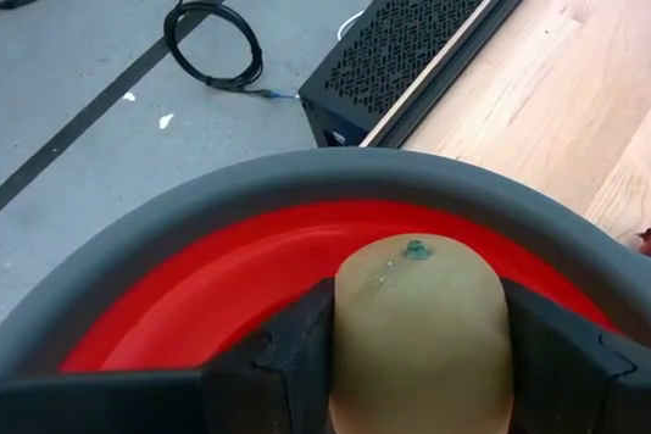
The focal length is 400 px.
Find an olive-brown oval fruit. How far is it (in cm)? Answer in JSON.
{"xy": [421, 322], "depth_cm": 8.2}
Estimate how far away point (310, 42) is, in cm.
140.4
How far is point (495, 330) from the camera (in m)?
0.09
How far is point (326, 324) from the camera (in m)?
0.09
